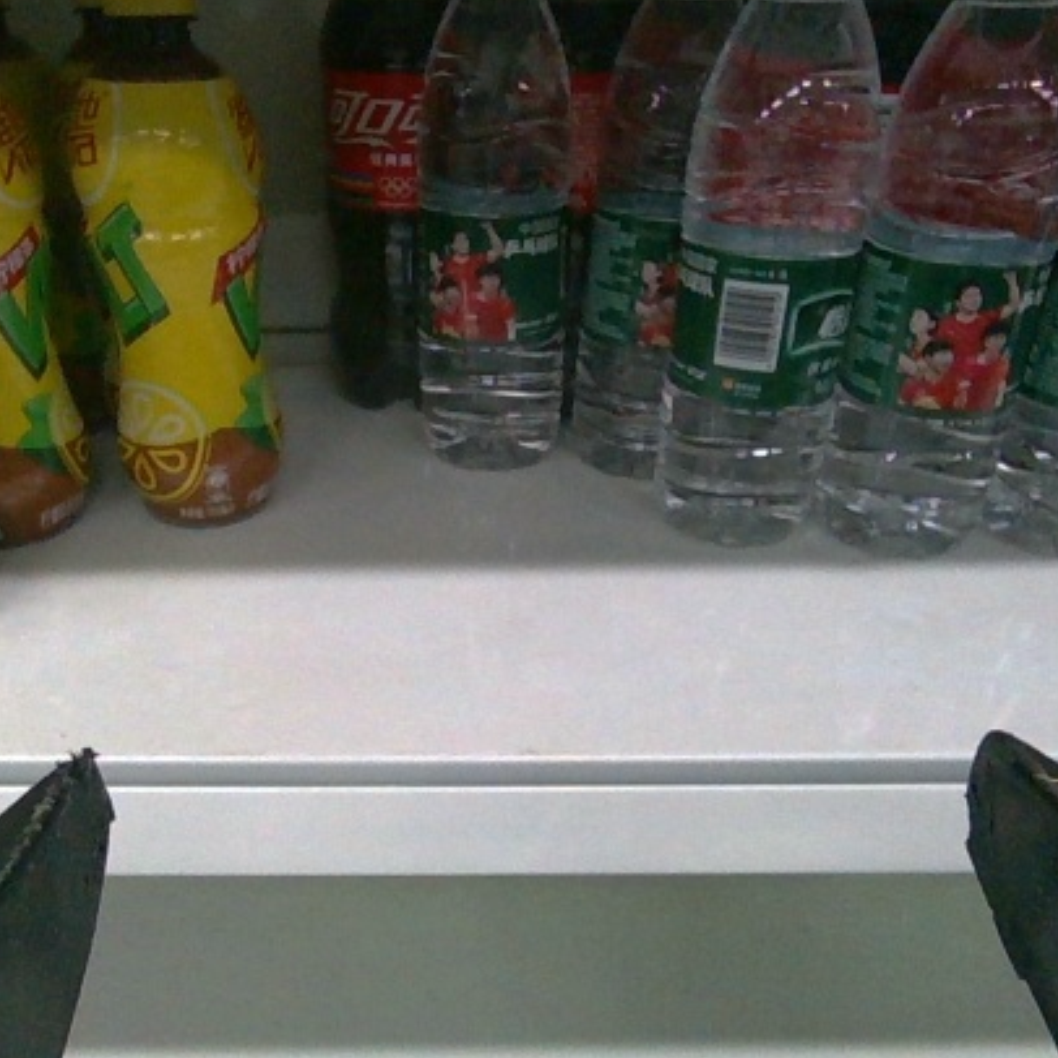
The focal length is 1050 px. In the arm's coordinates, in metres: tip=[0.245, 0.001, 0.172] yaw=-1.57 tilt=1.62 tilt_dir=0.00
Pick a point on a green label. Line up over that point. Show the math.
Green label: pixel (764, 321)
Where the gripper would land: below the image
Offset right in the image ≈ 0.108 m
Offset up in the image ≈ 0.287 m
Image right, in the arm's axes = (cos(yaw), sin(yaw)) = (cos(-1.57), sin(-1.57)) = (0.001, -1.000)
Image up, in the arm's axes = (-sin(yaw), cos(yaw)) = (1.000, 0.001)
Move = offset right * image right + offset up * image up = 0.108 * (0.001, -1.000) + 0.287 * (1.000, 0.001) = (0.287, -0.108) m
New position = tip + move = (0.245, 0.001) + (0.287, -0.108) = (0.532, -0.107) m
Length of the move = sqrt(0.287^2 + (-0.108)^2) = 0.307 m
Lined up before moving (within 0.02 m)? 0.307 >= 0.02, so no
